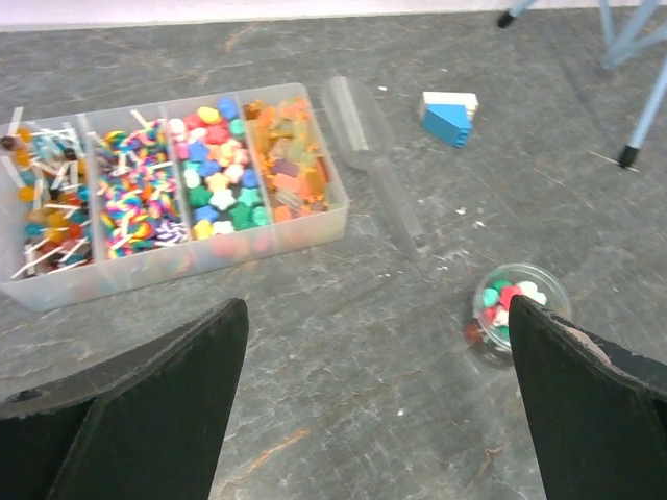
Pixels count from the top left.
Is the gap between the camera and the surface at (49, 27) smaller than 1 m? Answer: Yes.
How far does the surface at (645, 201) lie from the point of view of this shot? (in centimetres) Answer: Estimated at 50.9 cm.
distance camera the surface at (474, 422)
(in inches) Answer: Approximately 15.0 in.
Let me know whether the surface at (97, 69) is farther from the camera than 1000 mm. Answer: No.
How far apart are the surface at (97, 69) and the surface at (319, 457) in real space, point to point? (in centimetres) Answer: 50.8 cm or so.
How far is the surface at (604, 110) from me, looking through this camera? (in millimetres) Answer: Its depth is about 581 mm.
